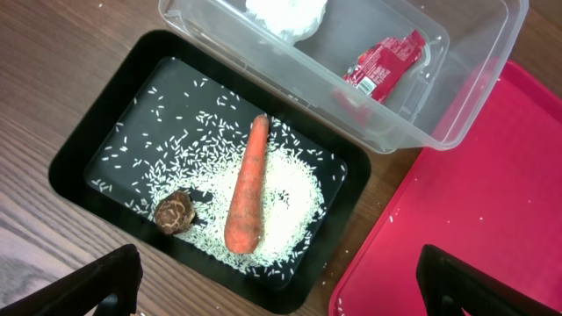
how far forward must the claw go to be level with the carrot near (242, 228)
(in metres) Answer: The carrot near (242, 228) lies ahead of the gripper tips, along the gripper axis, by 0.146 m.
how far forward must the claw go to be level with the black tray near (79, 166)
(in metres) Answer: The black tray near (79, 166) lies ahead of the gripper tips, along the gripper axis, by 0.178 m.
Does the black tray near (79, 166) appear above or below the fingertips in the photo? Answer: In the photo, the black tray near (79, 166) is above the fingertips.
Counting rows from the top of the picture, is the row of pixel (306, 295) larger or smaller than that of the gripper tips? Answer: The row number is larger for pixel (306, 295).
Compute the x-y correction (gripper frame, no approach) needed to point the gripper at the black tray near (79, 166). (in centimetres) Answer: In gripper coordinates, pointing the fingers straight at the black tray near (79, 166) calls for a shift of 20.1 cm left and 5.8 cm down.
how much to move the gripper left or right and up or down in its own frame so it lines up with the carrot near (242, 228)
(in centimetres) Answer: Aligning the claw with the carrot near (242, 228) in the gripper's own frame takes 3.7 cm left and 10.9 cm down.
